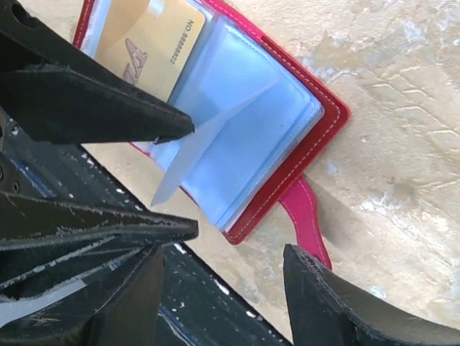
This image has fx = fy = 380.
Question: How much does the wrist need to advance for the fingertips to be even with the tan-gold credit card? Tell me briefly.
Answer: 12.5 centimeters.

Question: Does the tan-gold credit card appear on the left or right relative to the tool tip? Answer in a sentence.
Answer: The answer is left.

